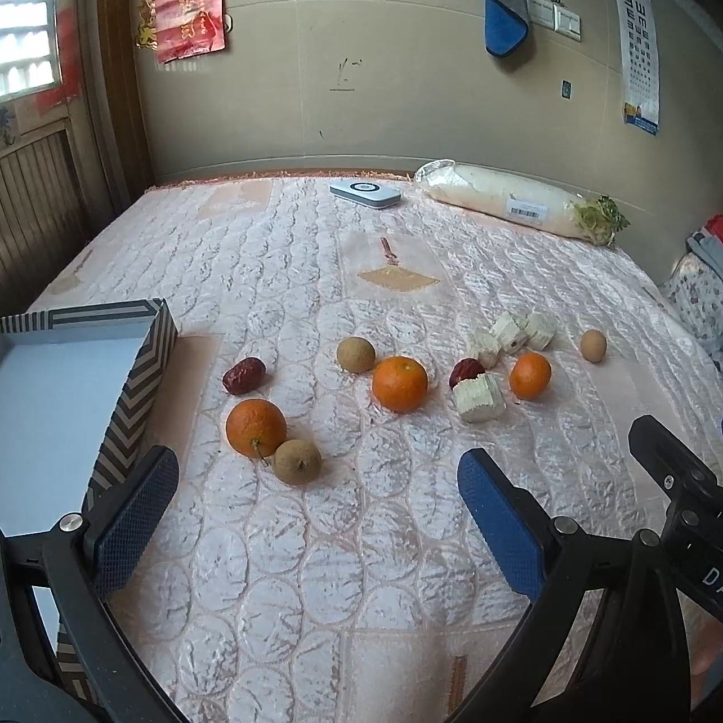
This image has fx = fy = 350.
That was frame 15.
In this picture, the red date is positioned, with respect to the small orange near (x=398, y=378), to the left.
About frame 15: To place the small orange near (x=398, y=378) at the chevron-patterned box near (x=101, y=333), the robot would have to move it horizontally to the left in the image.
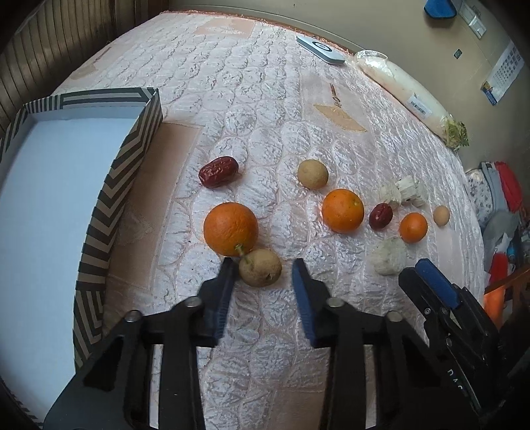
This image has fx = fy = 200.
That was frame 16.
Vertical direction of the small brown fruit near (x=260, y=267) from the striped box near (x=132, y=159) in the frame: down
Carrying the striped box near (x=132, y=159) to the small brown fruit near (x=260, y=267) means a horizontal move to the right in the frame.
